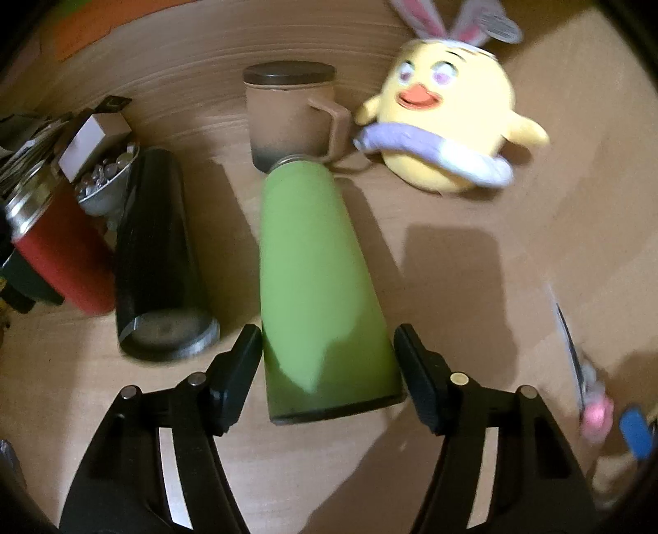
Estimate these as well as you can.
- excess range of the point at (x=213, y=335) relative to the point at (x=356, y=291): 1.4in
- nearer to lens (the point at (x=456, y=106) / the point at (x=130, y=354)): the point at (x=130, y=354)
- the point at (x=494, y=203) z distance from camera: 10.3in
